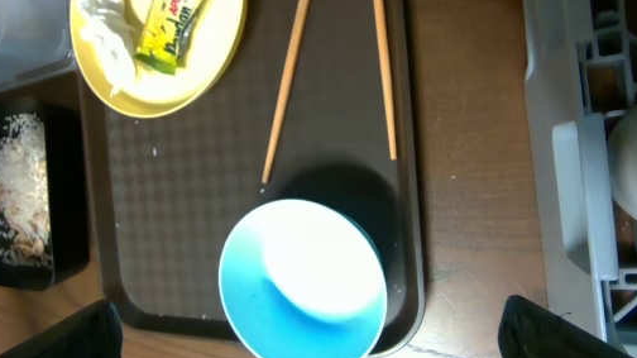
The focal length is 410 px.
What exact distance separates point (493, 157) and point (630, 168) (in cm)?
9.0

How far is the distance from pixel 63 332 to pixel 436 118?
25.0 centimetres

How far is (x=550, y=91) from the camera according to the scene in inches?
7.81

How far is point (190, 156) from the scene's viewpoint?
0.348 metres

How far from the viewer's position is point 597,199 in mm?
161

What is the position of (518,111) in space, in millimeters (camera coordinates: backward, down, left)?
(-261, -42, -125)

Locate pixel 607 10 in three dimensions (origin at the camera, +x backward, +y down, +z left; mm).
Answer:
(-228, -91, -156)

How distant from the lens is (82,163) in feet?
1.286

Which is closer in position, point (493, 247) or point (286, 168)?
point (493, 247)

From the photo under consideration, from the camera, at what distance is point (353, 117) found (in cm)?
29.6

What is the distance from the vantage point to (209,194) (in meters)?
0.344

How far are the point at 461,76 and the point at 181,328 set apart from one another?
307mm

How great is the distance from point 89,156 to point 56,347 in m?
0.363

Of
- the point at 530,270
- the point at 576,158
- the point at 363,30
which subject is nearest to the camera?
the point at 576,158

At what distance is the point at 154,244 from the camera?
0.369 m

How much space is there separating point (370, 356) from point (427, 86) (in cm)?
19.4

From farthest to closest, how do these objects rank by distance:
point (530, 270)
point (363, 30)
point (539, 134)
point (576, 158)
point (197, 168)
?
point (197, 168) > point (363, 30) > point (530, 270) > point (539, 134) > point (576, 158)

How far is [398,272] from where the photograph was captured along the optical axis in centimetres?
29.0

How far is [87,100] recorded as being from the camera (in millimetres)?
384

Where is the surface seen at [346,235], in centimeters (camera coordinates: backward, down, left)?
(-29.1, 4.0, -2.0)

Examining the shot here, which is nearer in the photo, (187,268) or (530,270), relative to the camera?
(530,270)

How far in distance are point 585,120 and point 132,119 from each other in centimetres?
34.5

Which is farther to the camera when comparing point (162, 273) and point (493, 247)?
point (162, 273)
